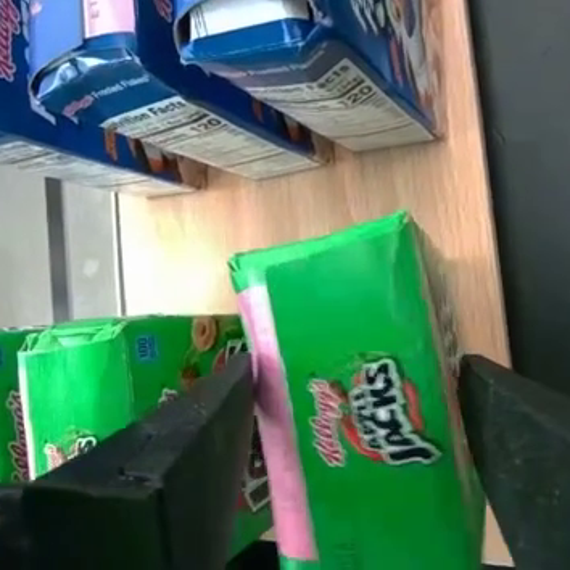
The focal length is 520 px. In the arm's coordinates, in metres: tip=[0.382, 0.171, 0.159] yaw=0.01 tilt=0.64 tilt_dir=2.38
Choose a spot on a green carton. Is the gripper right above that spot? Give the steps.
Green carton: at (355, 395)
Spot straight below the gripper: (358, 375)
Gap right in the picture ≈ 0.004 m
Gap up in the picture ≈ -0.003 m
Picture right, in the arm's axes = (cos(yaw), sin(yaw)) = (cos(0.01), sin(0.01)) = (1.000, 0.010)
Picture up, in the arm's axes = (-sin(yaw), cos(yaw)) = (-0.010, 1.000)
Move = gap right × picture right + gap up × picture up = 0.004 × (1.000, 0.010) + (-0.003) × (-0.010, 1.000) = (0.004, -0.003) m
New position = tip + move = (0.382, 0.171) + (0.004, -0.003) = (0.386, 0.168) m
Distance to move = √(0.004² + (-0.003)²) = 0.005 m
Lined up (within 0.02 m)? 0.005 < 0.02, so yes
